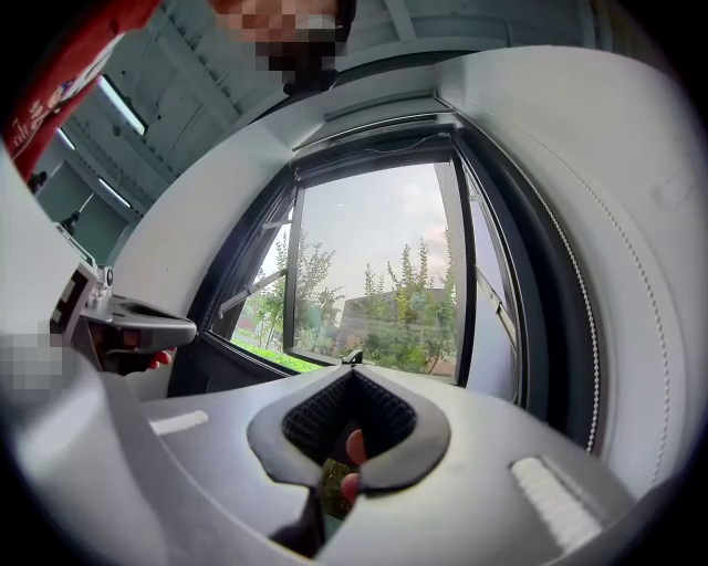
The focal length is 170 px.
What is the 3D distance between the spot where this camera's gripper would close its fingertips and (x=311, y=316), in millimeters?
591

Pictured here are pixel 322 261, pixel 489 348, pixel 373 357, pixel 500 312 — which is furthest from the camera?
pixel 322 261

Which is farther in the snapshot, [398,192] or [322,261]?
[322,261]

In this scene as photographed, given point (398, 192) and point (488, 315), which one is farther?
point (398, 192)

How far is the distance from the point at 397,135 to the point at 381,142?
0.064 meters

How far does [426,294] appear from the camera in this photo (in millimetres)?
506

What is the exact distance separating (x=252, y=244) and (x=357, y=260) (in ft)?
1.225

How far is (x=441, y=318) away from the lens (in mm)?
480

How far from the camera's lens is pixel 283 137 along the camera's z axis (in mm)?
602

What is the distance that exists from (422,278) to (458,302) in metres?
0.135

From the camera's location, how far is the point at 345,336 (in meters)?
0.606

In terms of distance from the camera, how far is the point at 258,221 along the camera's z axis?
1.717 ft

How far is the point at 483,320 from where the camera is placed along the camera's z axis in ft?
1.269

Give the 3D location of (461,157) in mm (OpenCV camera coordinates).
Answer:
(305, -352, 356)

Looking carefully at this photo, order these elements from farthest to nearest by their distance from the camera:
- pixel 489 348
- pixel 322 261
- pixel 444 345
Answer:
pixel 322 261
pixel 444 345
pixel 489 348

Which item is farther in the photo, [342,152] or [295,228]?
[295,228]

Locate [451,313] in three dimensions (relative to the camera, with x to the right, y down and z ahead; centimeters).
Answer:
(30.3, 9.4, 46.7)

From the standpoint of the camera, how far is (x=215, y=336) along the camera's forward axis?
34.7cm

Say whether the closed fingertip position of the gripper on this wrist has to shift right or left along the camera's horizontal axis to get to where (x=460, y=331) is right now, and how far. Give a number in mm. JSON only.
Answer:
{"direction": "right", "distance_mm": 321}

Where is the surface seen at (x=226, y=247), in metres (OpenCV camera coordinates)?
(-0.397, -0.113, 0.448)

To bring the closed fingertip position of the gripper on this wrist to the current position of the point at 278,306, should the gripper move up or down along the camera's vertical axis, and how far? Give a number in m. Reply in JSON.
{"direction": "down", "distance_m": 0.048}

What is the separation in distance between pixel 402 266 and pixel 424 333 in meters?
0.228

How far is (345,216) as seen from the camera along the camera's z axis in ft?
2.082

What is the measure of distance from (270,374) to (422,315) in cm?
44.8

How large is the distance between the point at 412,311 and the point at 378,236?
0.927 ft

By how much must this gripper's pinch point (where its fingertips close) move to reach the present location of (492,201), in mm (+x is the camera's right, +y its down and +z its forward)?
(262, -201, 129)

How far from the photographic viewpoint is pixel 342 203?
644 millimetres
